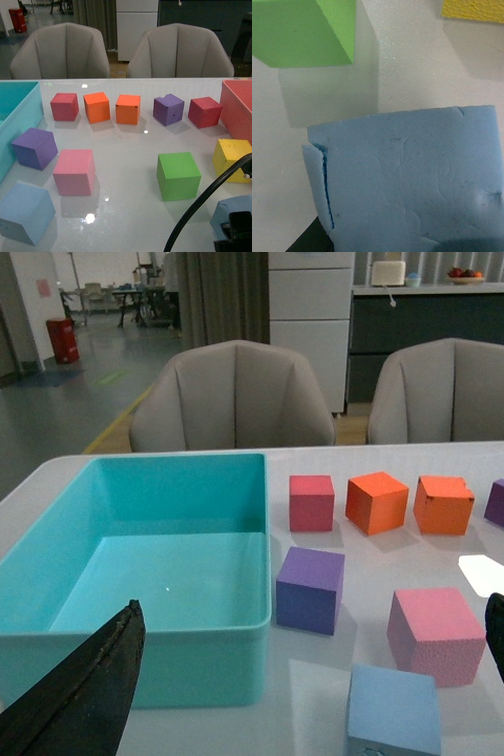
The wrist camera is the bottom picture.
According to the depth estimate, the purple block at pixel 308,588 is 0.391 meters from the camera.
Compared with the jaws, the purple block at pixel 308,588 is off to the right.
